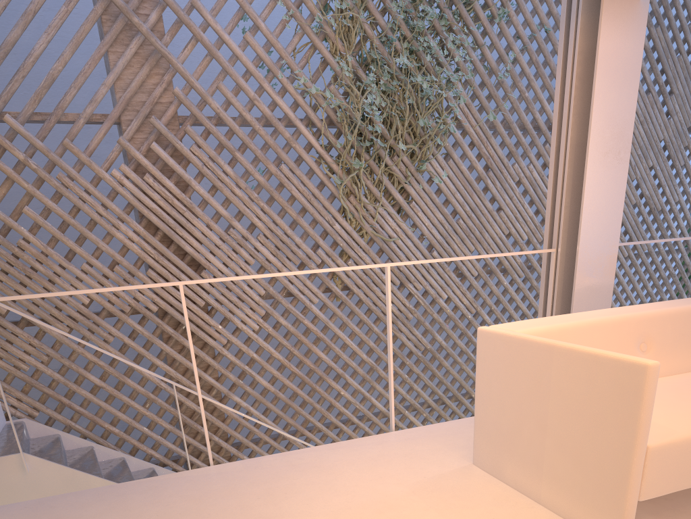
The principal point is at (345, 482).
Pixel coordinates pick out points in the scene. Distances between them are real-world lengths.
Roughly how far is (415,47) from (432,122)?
375 mm

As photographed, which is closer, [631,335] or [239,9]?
[631,335]

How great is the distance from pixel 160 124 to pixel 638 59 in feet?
6.06

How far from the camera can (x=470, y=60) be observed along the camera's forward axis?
291 centimetres

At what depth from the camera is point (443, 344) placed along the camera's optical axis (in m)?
3.41

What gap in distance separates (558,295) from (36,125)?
3447mm

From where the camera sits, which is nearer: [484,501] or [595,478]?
[595,478]

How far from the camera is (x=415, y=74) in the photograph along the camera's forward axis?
109 inches

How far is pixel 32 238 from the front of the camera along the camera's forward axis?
90.3 inches

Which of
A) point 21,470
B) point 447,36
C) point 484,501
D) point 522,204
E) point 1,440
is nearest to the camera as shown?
point 484,501

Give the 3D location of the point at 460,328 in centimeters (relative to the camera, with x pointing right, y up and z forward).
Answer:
(71, 96, 344)

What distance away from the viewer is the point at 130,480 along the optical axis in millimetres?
2454

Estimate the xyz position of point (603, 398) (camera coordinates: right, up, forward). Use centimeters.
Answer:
(46, 15, 99)

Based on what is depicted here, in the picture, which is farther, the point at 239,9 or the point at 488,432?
the point at 239,9

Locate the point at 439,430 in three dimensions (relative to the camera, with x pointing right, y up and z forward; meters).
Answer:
(0.29, 0.16, 1.71)

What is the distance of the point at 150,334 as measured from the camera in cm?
263

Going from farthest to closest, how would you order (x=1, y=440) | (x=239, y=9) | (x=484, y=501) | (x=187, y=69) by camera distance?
1. (x=187, y=69)
2. (x=239, y=9)
3. (x=1, y=440)
4. (x=484, y=501)

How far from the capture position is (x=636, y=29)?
1.45m

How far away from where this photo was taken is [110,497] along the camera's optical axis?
1402 mm

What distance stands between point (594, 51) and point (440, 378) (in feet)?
6.72

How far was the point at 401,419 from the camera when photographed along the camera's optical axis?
3.54 m

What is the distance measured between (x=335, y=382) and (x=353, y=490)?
1.92 metres

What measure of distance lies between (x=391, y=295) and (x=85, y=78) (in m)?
1.69
